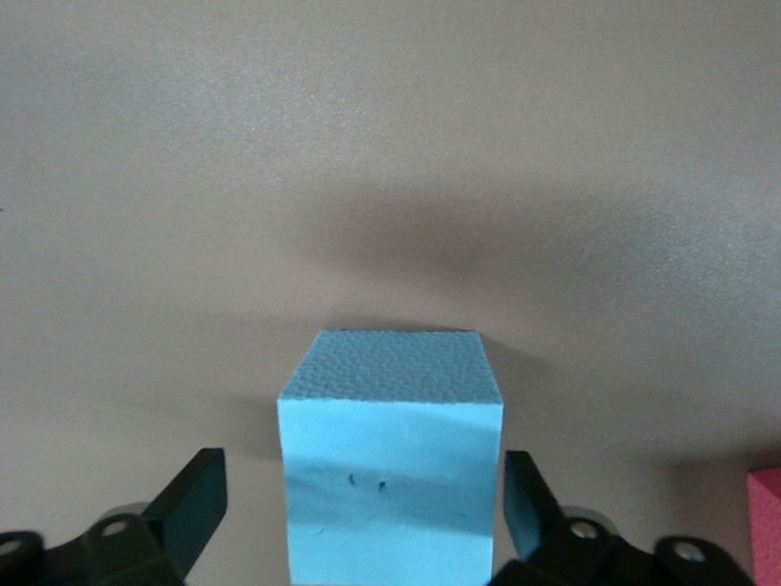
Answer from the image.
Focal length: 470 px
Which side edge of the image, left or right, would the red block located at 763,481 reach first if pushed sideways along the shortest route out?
Right
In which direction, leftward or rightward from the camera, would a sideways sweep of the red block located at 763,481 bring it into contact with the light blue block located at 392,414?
Leftward
